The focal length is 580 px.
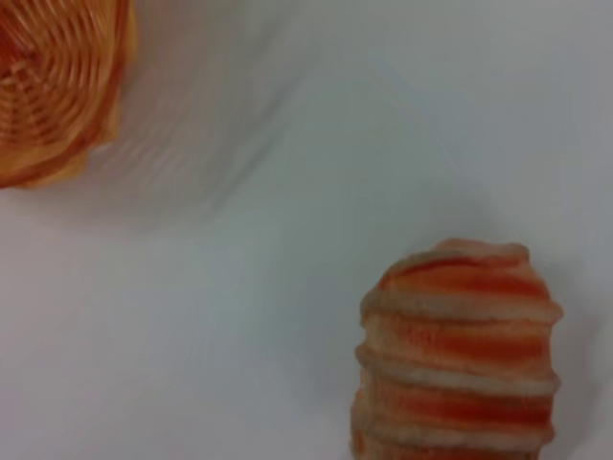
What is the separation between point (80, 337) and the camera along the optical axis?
217 mm

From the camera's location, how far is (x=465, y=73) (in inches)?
8.68

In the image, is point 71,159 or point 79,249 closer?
point 71,159

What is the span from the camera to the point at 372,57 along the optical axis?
8.85 inches

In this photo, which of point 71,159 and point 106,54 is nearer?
point 71,159

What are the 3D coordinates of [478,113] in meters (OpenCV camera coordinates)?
(0.062, -0.044, 0.217)

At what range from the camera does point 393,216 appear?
0.21 metres

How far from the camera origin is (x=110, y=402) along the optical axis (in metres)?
0.21

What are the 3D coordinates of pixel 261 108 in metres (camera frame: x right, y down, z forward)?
(-0.020, -0.048, 0.225)

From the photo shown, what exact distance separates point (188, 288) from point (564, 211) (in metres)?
0.14

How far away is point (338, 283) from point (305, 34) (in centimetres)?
9.9

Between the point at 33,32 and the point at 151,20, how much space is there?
4.5 cm

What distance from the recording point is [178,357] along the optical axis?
213 millimetres

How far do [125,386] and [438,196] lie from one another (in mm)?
133

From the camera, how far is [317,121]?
0.22 meters

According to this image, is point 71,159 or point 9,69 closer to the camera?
point 71,159

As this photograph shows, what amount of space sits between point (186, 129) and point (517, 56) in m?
0.13

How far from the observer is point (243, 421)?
20.7 centimetres

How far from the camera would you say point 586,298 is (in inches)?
8.00

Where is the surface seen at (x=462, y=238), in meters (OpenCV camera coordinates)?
(0.053, 0.002, 0.205)
